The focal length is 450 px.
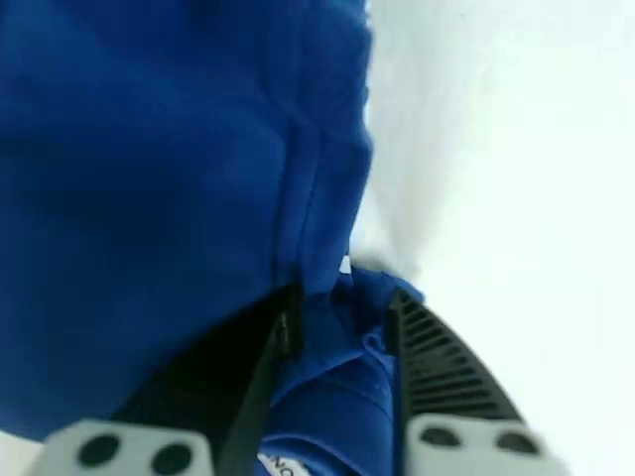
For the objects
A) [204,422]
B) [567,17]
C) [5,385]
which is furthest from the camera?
[5,385]

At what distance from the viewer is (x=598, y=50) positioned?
0.404 ft

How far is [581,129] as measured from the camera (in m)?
0.13

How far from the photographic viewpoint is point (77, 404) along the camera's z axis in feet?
0.49

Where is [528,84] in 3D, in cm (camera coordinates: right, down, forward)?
(5.7, -4.3, 12.7)

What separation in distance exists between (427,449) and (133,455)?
48 millimetres

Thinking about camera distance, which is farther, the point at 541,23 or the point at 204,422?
the point at 541,23

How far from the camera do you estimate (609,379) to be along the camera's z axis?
0.557 feet

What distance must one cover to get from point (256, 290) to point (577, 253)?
0.347 feet

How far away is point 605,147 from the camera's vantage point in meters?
0.13

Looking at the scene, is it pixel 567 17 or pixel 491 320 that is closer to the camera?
pixel 567 17

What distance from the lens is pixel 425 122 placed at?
0.13 m

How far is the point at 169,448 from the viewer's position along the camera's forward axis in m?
0.07

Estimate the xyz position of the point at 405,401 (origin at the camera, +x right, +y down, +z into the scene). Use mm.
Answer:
(15, 33, 89)

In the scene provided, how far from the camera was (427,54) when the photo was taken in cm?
12.4

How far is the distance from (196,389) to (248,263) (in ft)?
0.19
